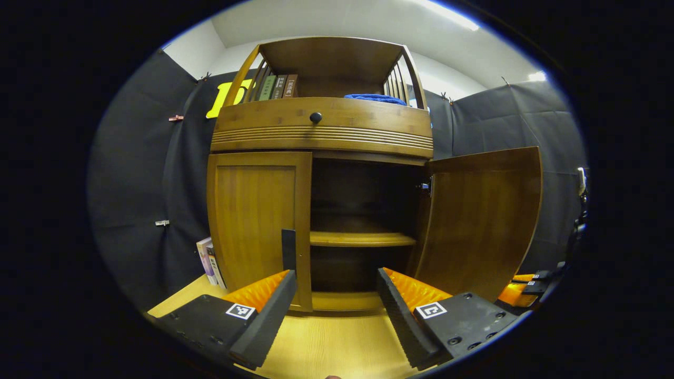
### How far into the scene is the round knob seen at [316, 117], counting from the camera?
around 0.332m

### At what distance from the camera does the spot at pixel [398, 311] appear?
around 0.074m

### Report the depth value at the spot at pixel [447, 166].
around 0.280m

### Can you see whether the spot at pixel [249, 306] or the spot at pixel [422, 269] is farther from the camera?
the spot at pixel [422, 269]

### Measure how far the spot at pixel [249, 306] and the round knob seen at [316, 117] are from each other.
around 0.372m

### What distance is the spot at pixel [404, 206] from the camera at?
around 0.496m

